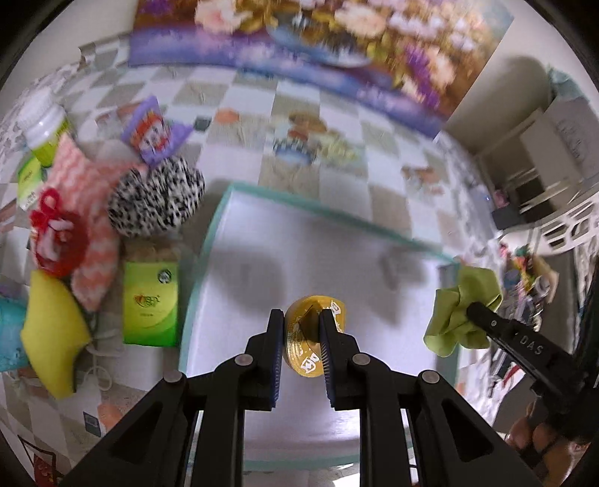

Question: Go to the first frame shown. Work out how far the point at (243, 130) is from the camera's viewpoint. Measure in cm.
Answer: 22.8

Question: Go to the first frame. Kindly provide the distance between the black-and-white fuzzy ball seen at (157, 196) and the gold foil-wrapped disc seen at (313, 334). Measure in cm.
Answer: 15.7

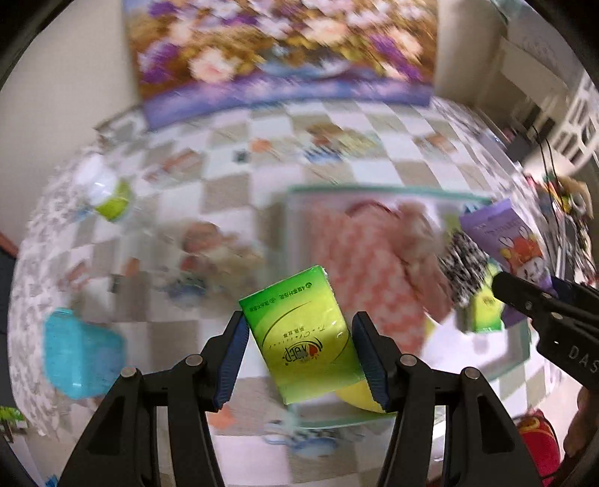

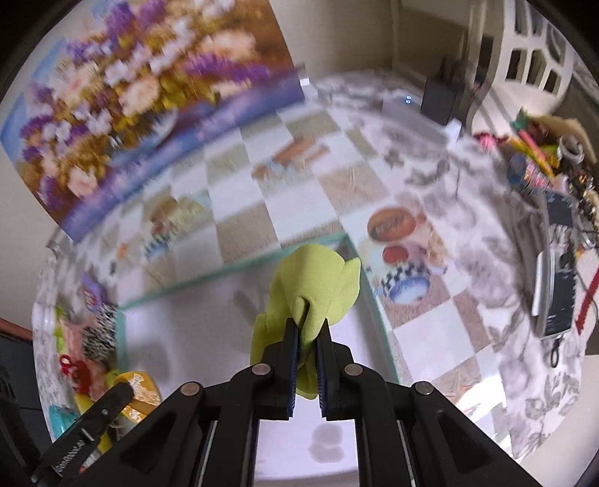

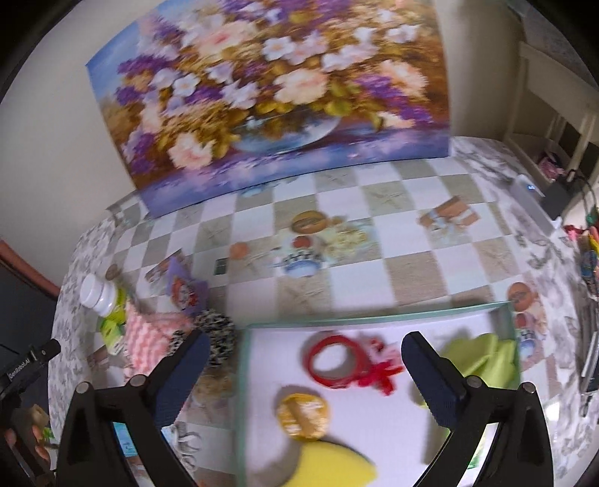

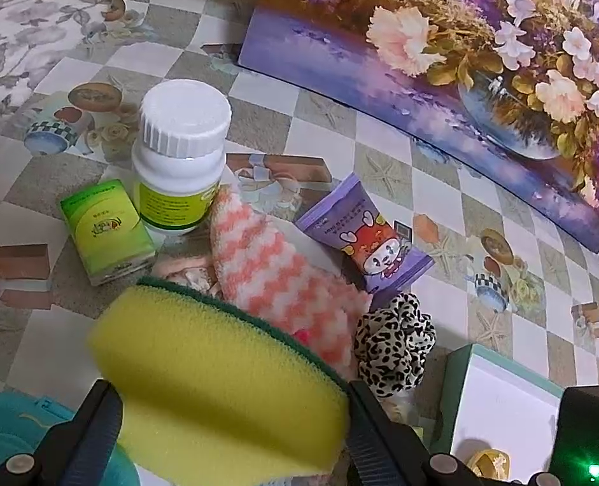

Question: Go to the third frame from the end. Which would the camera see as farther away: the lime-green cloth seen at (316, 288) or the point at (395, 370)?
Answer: point at (395, 370)

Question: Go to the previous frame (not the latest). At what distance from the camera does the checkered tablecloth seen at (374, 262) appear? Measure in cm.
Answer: 26.1

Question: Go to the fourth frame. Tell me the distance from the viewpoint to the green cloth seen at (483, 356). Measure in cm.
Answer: 14.8

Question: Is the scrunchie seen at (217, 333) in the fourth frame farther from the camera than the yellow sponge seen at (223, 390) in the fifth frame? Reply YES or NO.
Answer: YES.

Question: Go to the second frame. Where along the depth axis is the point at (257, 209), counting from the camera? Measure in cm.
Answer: 24.5

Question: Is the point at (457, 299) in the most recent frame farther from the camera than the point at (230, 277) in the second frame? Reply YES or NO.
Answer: YES.

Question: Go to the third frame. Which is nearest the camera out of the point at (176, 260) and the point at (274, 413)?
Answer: point at (274, 413)

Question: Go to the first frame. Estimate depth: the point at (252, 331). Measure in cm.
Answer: 17.8

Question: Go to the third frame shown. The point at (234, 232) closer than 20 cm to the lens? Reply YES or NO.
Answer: NO.

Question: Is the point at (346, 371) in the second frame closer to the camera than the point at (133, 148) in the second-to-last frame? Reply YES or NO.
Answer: YES.

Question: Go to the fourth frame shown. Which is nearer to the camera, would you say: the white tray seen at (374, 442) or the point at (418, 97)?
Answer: white tray seen at (374, 442)

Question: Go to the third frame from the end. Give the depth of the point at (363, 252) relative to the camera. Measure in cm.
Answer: 21.4

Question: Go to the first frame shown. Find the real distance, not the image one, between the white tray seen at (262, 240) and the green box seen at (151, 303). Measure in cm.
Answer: 10.9

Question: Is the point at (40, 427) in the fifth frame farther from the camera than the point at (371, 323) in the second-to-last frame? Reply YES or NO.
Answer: NO.

